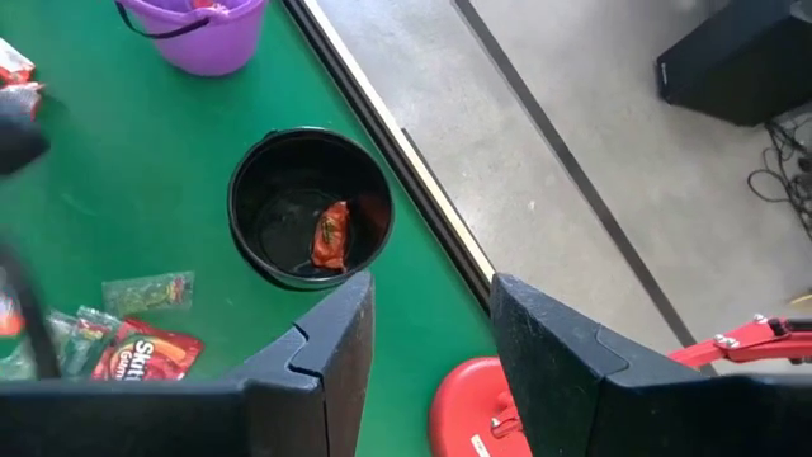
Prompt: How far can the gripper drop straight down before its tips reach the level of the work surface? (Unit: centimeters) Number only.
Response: 37

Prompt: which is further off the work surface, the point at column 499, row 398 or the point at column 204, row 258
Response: point at column 499, row 398

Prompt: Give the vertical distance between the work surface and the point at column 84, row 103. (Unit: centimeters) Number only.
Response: 0

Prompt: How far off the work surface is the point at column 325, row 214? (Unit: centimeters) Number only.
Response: 2

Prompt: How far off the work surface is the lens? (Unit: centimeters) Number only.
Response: 47

